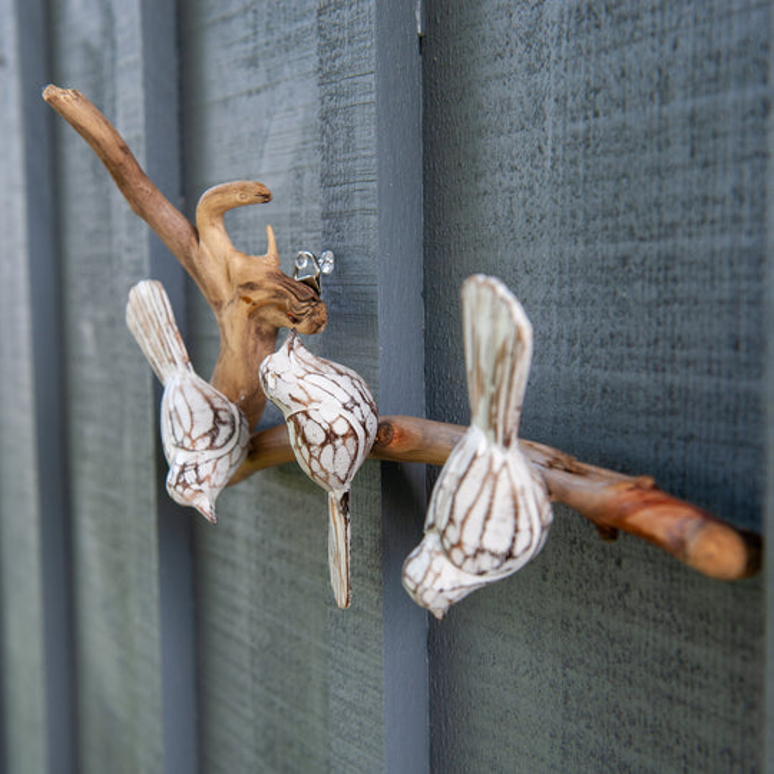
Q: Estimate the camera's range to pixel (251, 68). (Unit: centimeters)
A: 51.7
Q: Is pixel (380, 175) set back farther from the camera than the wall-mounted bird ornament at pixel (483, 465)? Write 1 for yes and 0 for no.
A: 1
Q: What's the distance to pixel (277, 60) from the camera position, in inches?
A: 19.6
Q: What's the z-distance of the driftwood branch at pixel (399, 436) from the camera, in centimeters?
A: 40.7
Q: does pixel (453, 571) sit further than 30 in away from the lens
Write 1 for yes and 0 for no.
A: 0
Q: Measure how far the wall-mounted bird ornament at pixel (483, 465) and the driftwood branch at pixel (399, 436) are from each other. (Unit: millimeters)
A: 66
